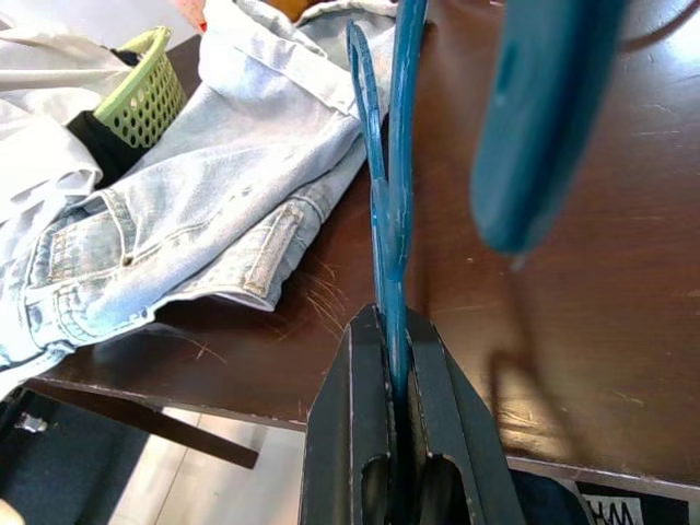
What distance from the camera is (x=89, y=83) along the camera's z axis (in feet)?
1.350

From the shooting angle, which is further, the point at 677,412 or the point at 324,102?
the point at 324,102

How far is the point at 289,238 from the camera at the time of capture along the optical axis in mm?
240

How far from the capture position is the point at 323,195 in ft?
0.854

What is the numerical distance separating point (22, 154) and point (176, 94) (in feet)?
0.584

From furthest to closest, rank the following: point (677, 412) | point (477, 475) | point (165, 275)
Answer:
point (165, 275) → point (677, 412) → point (477, 475)

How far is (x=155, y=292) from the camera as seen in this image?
260 mm

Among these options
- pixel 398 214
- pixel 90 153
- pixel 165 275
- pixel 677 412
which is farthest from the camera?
pixel 90 153

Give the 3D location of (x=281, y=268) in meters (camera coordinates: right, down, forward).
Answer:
(-0.037, 0.006, 0.237)

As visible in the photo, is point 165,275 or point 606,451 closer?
point 606,451

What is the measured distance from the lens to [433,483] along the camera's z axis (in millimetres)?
66

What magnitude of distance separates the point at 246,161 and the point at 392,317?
242 millimetres

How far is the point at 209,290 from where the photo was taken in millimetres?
236

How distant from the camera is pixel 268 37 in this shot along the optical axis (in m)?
0.325

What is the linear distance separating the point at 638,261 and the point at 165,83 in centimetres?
45.1

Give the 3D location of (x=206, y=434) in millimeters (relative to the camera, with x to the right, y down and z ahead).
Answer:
(-317, 392, 967)

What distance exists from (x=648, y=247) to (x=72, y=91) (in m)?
0.450

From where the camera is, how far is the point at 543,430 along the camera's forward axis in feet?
0.468

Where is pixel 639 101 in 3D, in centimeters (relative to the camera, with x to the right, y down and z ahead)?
(13.2, -7.1, 19.7)

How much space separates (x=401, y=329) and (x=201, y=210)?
22.6 cm

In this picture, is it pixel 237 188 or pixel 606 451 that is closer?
pixel 606 451

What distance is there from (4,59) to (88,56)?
71 millimetres

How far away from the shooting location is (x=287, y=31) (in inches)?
13.16
